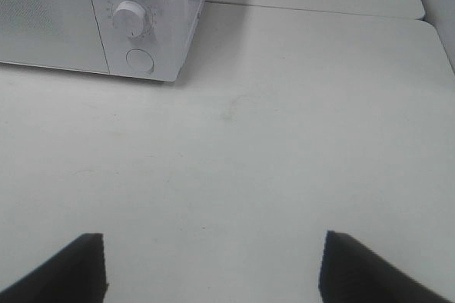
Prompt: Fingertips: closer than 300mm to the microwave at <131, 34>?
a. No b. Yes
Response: a

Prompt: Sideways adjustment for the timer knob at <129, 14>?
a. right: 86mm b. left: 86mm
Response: b

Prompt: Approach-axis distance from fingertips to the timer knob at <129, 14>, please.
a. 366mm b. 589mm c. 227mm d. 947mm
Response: a

